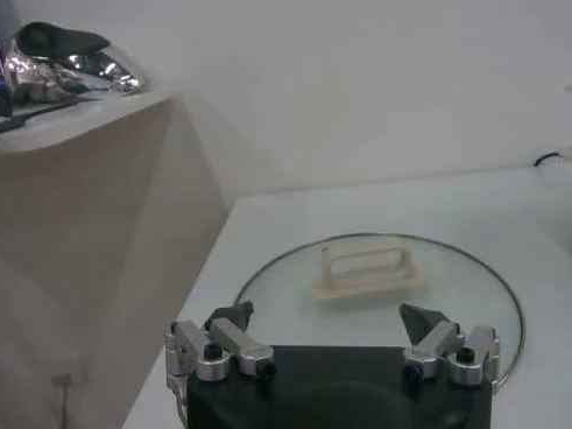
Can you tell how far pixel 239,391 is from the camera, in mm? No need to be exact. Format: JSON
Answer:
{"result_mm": 136}
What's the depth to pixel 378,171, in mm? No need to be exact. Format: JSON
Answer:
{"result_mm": 674}
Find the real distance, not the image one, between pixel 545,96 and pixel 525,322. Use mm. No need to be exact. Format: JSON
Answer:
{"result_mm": 444}
